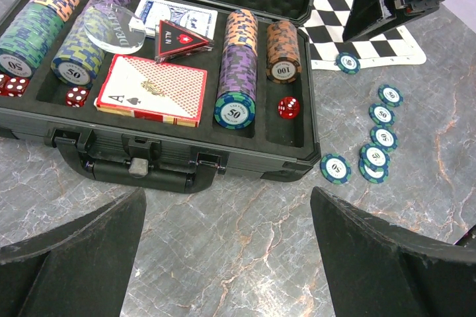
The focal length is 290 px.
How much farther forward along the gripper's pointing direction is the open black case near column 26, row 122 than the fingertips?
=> 10.0 cm.
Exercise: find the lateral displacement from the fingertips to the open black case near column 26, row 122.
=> Around 17.4 cm to the left.
